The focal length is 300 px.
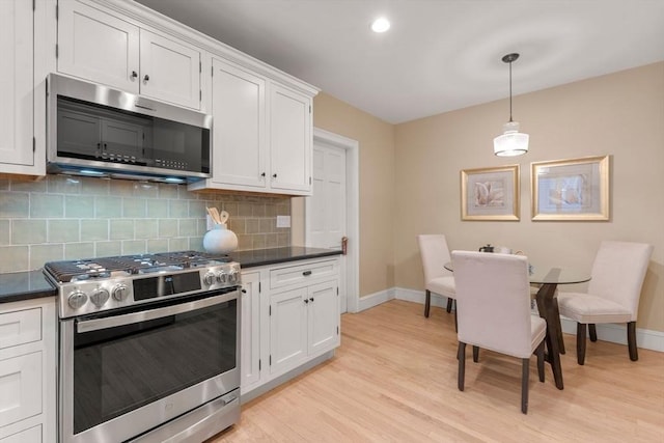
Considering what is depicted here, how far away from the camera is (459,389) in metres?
2.18

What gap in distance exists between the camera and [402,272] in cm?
455

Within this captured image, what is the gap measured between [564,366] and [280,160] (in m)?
2.91

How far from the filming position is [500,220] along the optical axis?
368 cm

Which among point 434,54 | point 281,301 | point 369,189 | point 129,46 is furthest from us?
point 369,189

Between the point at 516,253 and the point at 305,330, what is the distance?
2418 mm

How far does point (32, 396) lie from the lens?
4.02 ft

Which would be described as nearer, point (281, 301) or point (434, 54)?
point (281, 301)

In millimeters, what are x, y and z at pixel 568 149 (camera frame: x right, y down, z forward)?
(2506, -760, 3234)

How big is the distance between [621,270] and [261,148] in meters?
3.30

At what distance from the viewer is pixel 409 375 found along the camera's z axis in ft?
7.88

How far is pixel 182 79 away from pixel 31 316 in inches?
57.7

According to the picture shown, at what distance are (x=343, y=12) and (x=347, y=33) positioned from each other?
0.24m

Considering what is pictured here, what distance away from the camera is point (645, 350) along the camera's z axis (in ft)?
9.35

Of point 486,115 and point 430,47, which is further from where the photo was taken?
point 486,115

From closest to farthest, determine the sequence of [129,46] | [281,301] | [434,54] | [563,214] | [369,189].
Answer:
[129,46] → [281,301] → [434,54] → [563,214] → [369,189]

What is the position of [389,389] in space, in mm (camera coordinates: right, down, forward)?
(416, 1213, 2199)

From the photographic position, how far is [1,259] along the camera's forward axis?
1556 millimetres

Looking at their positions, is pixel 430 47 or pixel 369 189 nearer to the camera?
pixel 430 47

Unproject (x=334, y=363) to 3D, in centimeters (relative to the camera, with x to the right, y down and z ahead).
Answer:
(2, 121, 259)

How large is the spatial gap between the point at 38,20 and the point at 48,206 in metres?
0.92

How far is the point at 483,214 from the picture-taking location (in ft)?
12.5

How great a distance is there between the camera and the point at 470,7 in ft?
6.74
